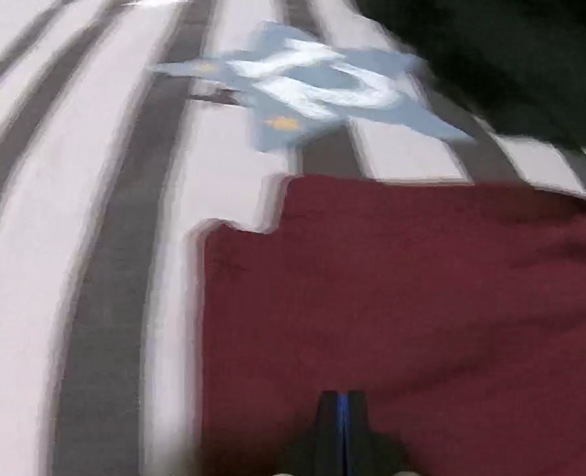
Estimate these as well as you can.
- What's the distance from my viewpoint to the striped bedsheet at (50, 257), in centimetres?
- Looks like 16 centimetres.
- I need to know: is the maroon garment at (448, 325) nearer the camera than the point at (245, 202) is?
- yes
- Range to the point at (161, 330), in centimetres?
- Its depth is about 14 centimetres.
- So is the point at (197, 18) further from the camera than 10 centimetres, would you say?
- yes
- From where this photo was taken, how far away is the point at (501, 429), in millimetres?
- About 114 millimetres.
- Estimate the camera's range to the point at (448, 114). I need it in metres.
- Maybe 0.26 metres.
